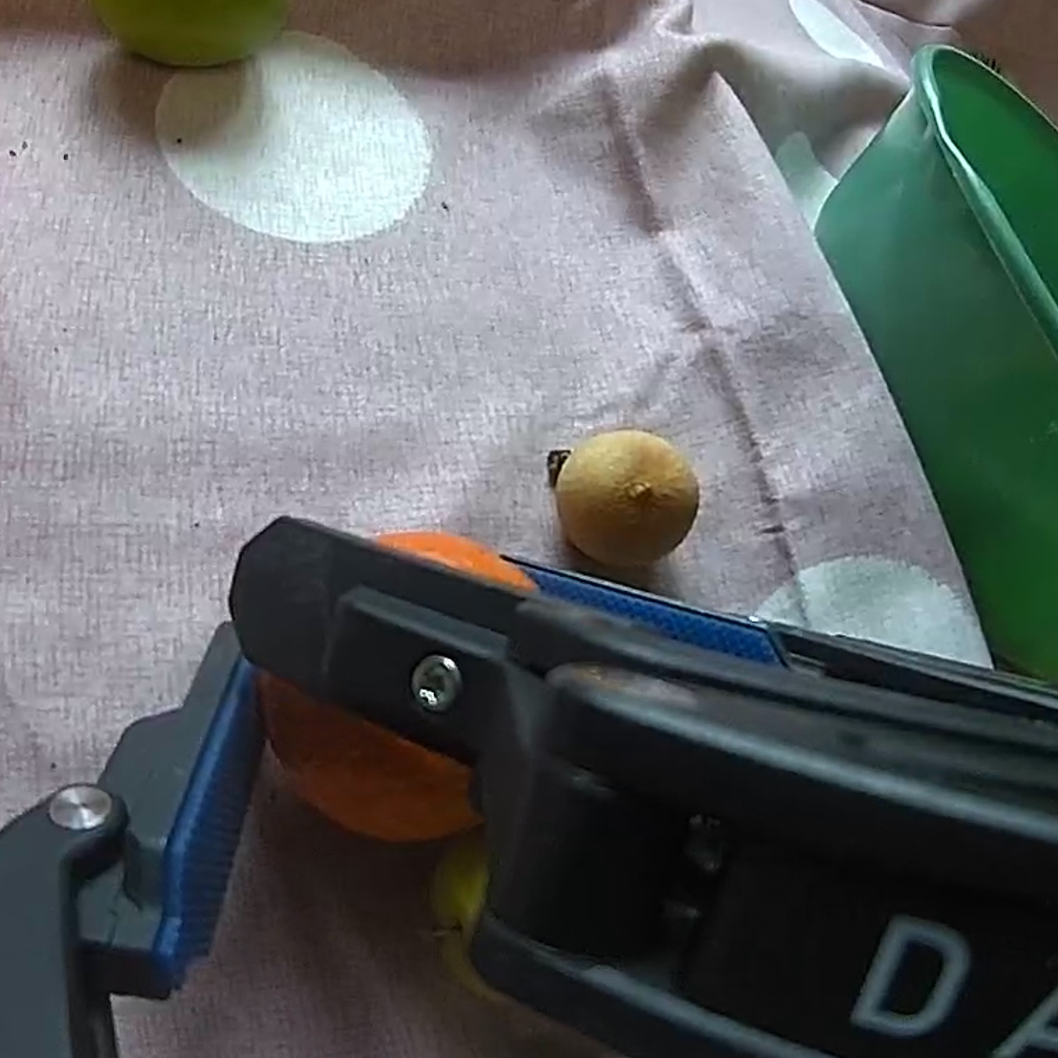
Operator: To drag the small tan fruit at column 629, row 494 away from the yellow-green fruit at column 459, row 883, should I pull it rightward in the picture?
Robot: Yes
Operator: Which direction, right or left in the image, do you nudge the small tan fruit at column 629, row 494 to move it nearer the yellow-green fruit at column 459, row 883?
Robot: Left
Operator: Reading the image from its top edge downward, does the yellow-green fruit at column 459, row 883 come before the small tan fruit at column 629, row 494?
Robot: No
